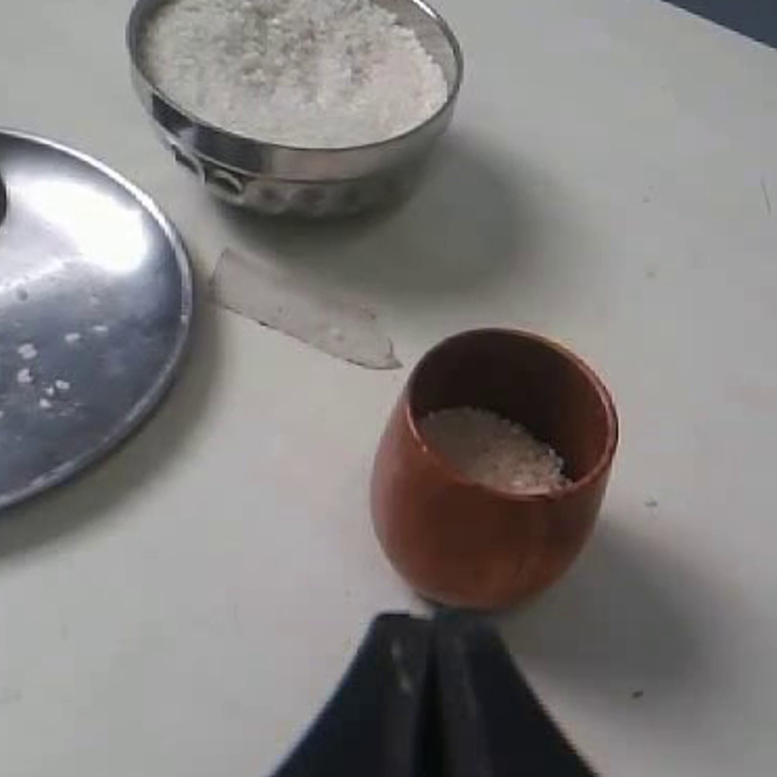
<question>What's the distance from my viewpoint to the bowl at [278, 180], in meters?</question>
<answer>0.401 m</answer>
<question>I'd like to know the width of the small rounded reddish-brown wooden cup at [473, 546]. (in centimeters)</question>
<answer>6.9 cm</answer>
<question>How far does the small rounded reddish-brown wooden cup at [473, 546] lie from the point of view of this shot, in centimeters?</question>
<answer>30.4 cm</answer>
